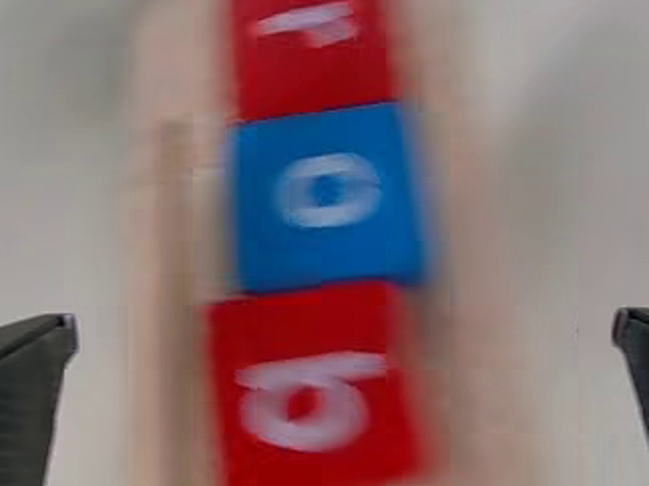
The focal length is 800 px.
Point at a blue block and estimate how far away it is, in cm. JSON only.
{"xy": [324, 181], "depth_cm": 12.9}
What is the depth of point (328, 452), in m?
0.110
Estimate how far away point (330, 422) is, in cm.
11.2
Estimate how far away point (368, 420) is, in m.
0.111
